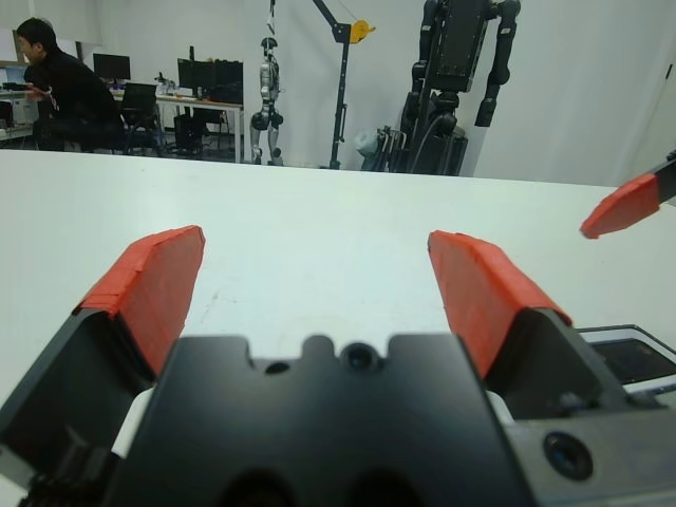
The z-distance from the camera to pixel 409,281 is 0.27 m.
Of pixel 130,91 and pixel 371,209, the one nearer the lens is pixel 371,209.
The straight-line distance between pixel 130,91 and pixel 585,150 is 3.41 m.
Pixel 315,73 lies at roughly 2.70 m from the camera.
Pixel 395,297 and pixel 585,150 differ in depth, and the closer of them is pixel 395,297.
Looking through the camera, pixel 141,88 is about 2.48 m away.
